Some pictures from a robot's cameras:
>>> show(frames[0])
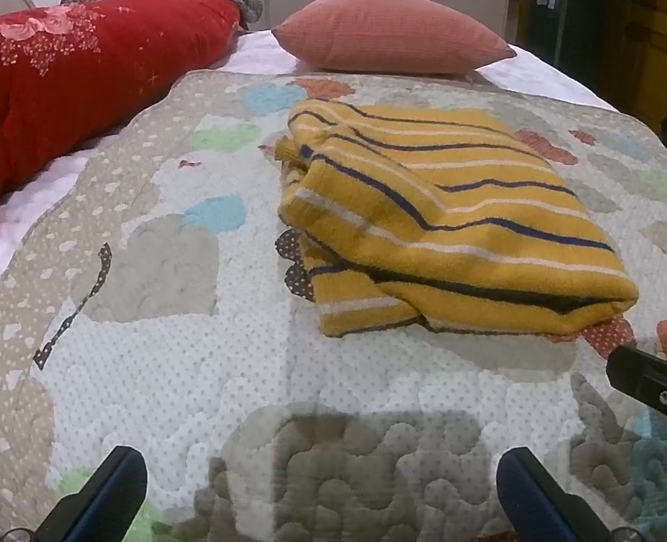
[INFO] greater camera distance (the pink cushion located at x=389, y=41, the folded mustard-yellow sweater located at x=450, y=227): pink cushion
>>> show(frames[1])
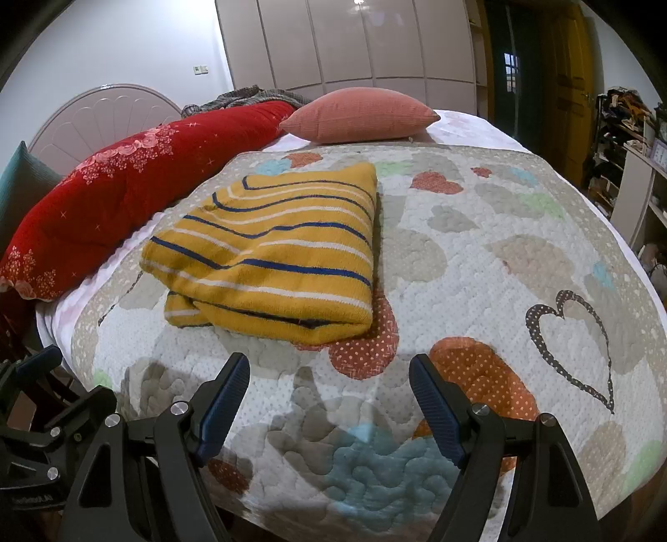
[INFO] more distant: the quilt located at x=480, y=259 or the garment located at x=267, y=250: quilt
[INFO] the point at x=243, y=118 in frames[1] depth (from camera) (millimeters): 687
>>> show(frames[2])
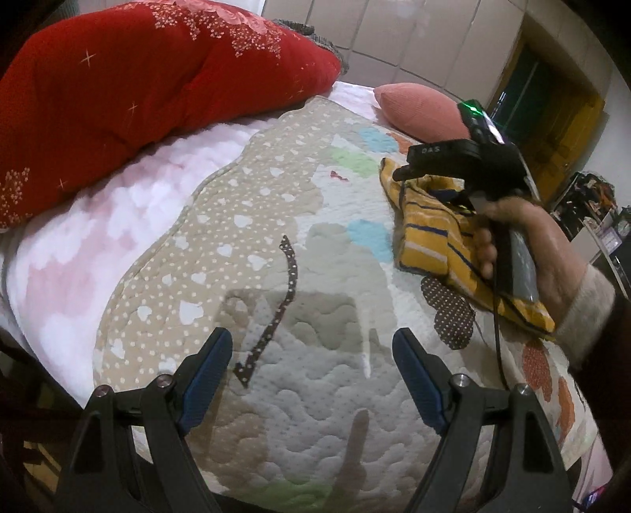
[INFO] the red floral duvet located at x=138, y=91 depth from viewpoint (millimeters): 166
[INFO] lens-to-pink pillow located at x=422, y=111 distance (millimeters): 481
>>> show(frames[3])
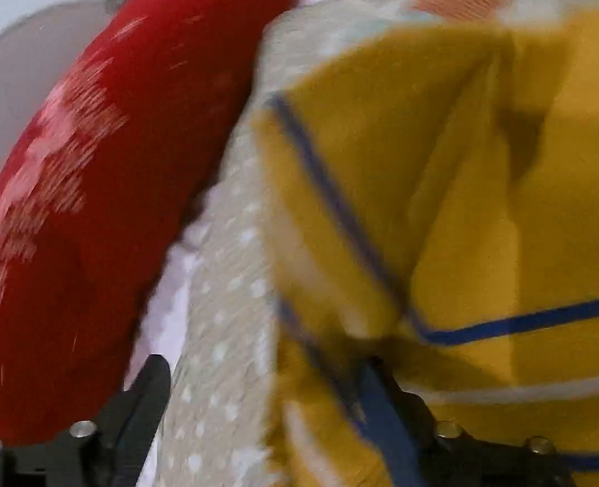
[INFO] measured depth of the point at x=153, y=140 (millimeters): 301
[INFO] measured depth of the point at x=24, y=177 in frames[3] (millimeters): 256
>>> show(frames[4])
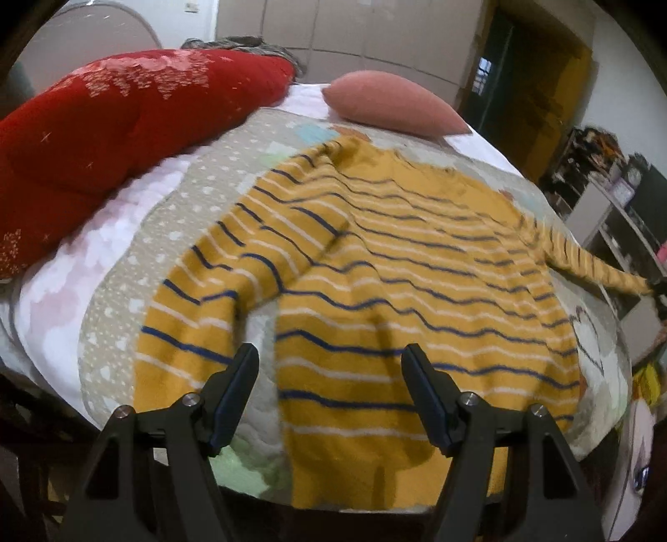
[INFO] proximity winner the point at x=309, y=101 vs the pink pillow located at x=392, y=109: pink pillow located at x=392, y=109
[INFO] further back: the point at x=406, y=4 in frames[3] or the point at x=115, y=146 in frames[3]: point at x=115, y=146 in frames[3]
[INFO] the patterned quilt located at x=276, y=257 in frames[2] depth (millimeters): 186
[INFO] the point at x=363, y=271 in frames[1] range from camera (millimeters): 176
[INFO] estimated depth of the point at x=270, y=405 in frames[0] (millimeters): 182
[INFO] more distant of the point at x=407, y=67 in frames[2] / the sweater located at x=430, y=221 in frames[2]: point at x=407, y=67 in frames[2]
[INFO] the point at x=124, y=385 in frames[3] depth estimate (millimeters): 369
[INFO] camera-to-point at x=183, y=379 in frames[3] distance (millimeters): 267
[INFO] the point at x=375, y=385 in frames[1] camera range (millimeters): 158
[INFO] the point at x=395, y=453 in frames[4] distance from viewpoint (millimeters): 136
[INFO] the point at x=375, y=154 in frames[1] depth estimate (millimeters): 498
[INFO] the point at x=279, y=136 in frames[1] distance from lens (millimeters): 918
